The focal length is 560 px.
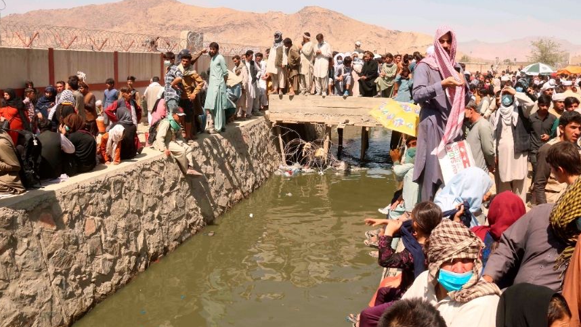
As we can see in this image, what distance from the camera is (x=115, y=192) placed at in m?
8.11

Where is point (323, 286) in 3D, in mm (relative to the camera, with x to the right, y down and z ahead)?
(471, 1767, 8111)

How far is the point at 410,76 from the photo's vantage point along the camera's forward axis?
1451 cm

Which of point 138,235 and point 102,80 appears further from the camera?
point 102,80

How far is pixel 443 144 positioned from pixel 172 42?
599 inches

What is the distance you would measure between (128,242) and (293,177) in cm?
766

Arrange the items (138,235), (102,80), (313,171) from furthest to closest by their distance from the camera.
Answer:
(313,171) > (102,80) > (138,235)

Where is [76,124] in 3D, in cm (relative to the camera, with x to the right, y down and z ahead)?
(-308, -55, 809)

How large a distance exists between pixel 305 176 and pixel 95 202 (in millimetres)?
8370

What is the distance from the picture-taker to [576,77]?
936 inches

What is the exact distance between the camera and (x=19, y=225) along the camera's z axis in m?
6.04

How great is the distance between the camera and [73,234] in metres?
6.95

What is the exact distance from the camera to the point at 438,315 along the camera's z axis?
2623 millimetres

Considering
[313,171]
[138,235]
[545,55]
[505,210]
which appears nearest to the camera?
[505,210]

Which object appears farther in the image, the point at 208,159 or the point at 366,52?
the point at 366,52

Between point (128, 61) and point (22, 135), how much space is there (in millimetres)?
8174

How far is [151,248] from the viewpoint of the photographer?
8.73m

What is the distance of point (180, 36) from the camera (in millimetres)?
18844

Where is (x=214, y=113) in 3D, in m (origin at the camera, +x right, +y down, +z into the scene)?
(-1.63, -1.08, 12.14)

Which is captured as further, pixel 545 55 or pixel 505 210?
pixel 545 55

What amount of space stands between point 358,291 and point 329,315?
88 cm

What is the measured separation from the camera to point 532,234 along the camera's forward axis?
10.6ft

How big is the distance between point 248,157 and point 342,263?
17.5ft
